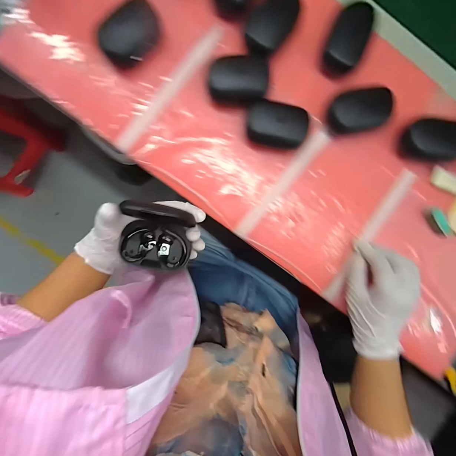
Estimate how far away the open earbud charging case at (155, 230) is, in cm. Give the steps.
Edges: (119, 243), (191, 243)
True size ≈ 8.7 cm
Apparent size = 191 - 119 = 72 px
Focal length ≈ 230 px
Distance = focal length · true size / apparent size = 230 · 8.7 / 72 = 27.8 cm
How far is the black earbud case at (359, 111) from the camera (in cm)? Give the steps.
Edges: (325, 116), (393, 105)
True size ≈ 9.2 cm
Apparent size = √((393 - 325)² + (116 - 105)²) = 69 px
Distance = focal length · true size / apparent size = 230 · 9.2 / 69 = 30.7 cm
